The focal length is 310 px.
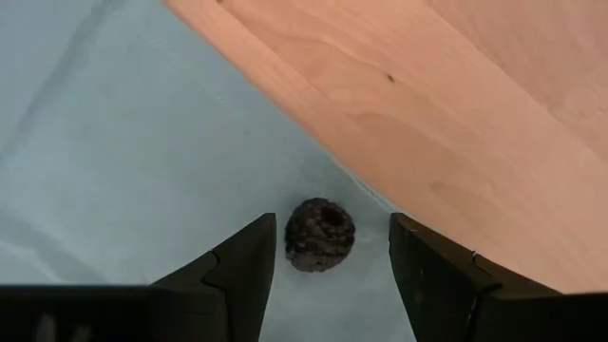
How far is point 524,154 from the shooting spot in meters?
0.108

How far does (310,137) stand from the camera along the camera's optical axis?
112 mm

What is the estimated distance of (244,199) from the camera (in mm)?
115

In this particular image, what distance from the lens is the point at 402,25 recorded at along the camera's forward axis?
0.107 meters

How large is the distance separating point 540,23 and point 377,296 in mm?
111

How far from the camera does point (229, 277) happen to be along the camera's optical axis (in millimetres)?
62

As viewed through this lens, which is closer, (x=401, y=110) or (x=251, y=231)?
(x=251, y=231)

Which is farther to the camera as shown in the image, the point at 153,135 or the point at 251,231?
the point at 153,135

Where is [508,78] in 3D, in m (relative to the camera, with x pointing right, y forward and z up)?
(0.070, 0.106, 0.034)

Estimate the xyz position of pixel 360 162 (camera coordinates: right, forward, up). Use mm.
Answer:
(19, 111, 4)

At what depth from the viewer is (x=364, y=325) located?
11.3cm

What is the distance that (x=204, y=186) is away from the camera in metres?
0.116

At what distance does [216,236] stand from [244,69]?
0.063 metres

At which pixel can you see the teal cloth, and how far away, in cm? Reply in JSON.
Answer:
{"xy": [115, 142], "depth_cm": 11.7}

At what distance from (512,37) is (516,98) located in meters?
0.021

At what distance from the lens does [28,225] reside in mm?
123

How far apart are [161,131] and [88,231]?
0.166 ft
